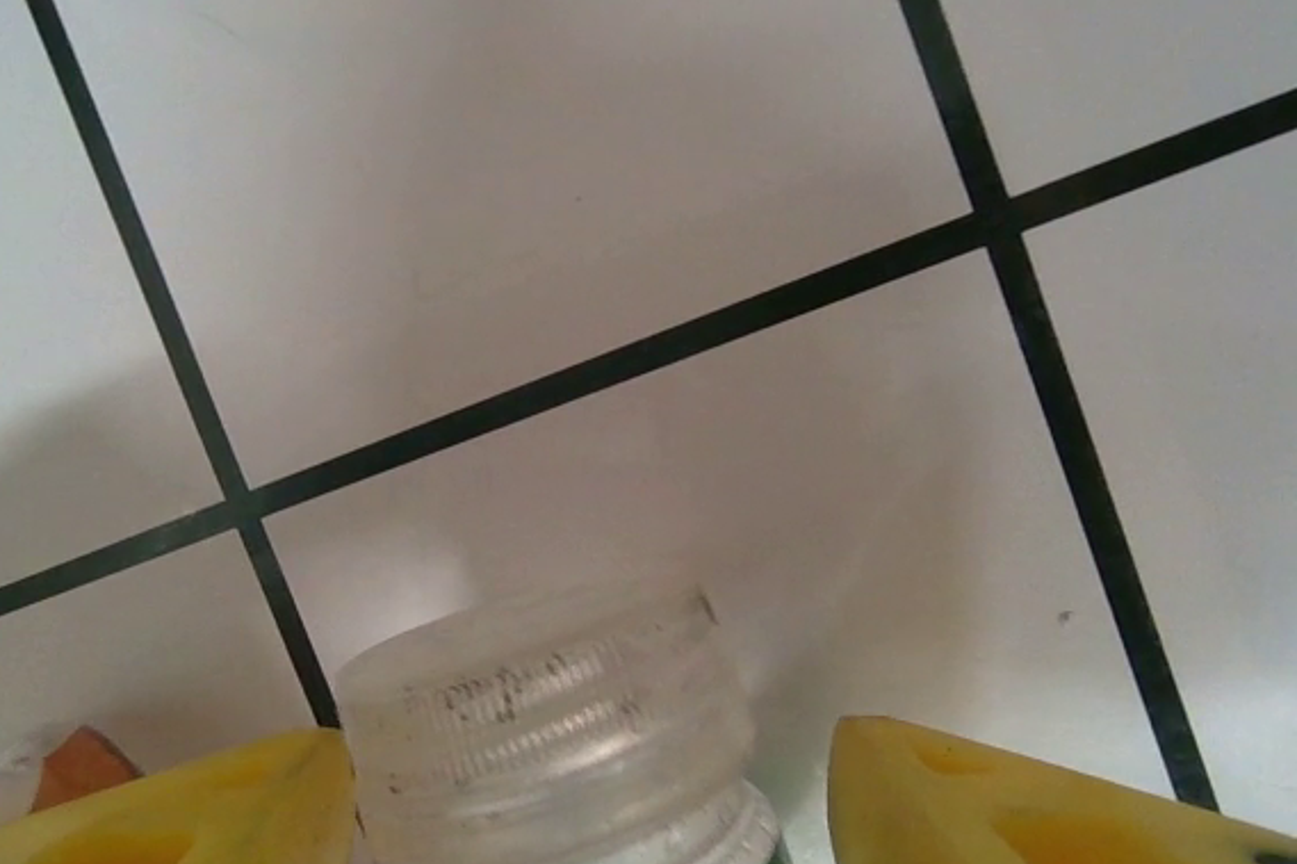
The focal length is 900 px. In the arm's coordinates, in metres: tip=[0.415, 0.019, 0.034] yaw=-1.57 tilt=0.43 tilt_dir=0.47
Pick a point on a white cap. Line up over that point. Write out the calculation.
White cap: pixel (525, 730)
Where the gripper would land: (586, 770)
Offset right in the image ≈ -0.003 m
Offset up in the image ≈ 0.010 m
Image right, in the arm's axes = (cos(yaw), sin(yaw)) = (cos(-1.57), sin(-1.57)) = (0.001, -1.000)
Image up, in the arm's axes = (-sin(yaw), cos(yaw)) = (1.000, 0.001)
Move = offset right * image right + offset up * image up = -0.003 * (0.001, -1.000) + 0.010 * (1.000, 0.001) = (0.010, 0.003) m
New position = tip + move = (0.415, 0.019) + (0.010, 0.003) = (0.425, 0.022) m
Distance to move = sqrt(0.010^2 + 0.003^2) = 0.010 m
Lined up to begin with (within 0.02 m)? 0.010 < 0.02, so yes
